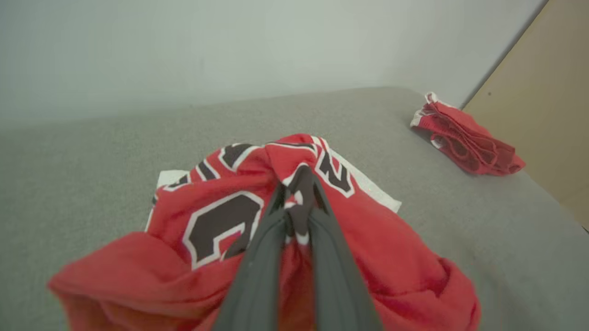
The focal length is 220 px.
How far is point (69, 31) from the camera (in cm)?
28.4
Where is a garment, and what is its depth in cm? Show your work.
Pixel: (481, 154)
Edge pixels: (421, 109), (509, 174)
Apparent size = √((509 - 421)² + (174 - 109)²) = 109 px
Actual size ≈ 15.5 cm
Depth = focal length · actual size / apparent size = 220 · 15.5 / 109 = 31.3 cm
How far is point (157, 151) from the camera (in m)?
0.218
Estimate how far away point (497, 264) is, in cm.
23.3
